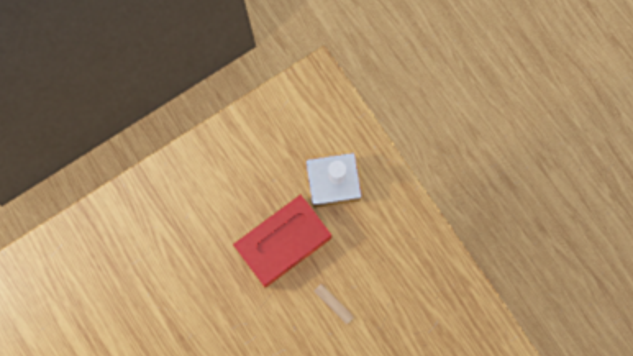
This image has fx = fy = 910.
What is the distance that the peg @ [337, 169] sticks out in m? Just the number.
0.044
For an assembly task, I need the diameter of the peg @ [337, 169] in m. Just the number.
0.022
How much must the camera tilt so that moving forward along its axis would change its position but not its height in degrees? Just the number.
78
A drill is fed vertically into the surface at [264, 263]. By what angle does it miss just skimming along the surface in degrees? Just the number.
90
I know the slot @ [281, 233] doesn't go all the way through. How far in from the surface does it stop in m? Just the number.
0.006
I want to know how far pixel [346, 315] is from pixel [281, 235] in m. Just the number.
0.135
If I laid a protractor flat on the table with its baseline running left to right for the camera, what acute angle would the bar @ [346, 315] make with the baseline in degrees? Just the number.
46
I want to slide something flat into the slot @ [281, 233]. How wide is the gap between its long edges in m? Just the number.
0.017
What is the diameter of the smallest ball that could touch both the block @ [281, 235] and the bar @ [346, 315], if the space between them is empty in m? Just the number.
0.039
